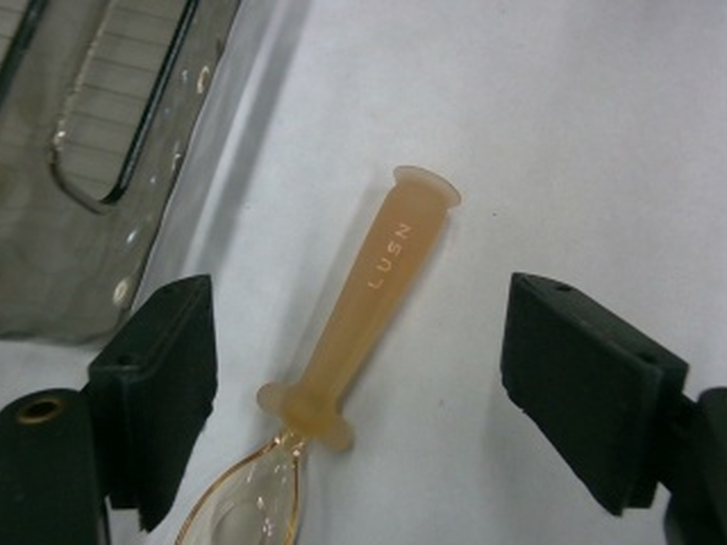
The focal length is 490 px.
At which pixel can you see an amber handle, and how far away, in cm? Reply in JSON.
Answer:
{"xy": [385, 282], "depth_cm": 13.9}

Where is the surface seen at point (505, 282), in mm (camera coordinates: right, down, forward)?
(42, 3, 153)

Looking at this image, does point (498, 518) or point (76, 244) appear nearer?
point (76, 244)

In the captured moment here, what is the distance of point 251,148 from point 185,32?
39 millimetres

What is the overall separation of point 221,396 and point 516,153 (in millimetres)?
118

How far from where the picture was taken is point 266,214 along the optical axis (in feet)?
0.50

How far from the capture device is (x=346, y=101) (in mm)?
163

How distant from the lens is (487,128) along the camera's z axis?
163 mm

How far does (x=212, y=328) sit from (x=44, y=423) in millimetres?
37

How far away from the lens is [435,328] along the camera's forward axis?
0.15 meters

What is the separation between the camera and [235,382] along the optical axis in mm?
142

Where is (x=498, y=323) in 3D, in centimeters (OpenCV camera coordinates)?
(3.9, 1.5, 15.0)

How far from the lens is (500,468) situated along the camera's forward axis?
0.14 m

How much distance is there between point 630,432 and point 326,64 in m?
0.14

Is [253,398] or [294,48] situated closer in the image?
[253,398]

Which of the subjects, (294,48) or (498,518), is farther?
(294,48)

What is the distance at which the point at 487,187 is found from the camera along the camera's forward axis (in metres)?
0.16

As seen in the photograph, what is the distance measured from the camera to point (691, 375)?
149 millimetres
